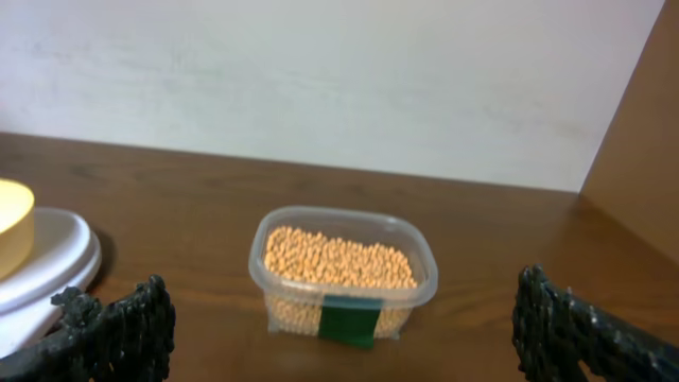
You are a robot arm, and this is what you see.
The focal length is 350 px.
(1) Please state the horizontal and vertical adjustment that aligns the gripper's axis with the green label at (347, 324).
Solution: 0.8 centimetres right / 14.4 centimetres down
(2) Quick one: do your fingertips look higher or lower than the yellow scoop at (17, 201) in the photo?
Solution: lower
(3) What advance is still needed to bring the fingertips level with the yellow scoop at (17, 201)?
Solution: 18.0 centimetres
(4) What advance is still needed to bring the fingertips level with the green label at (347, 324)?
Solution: 13.7 centimetres
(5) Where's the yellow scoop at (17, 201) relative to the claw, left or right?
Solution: left
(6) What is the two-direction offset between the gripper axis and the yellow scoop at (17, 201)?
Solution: 26.6 centimetres left / 5.6 centimetres down
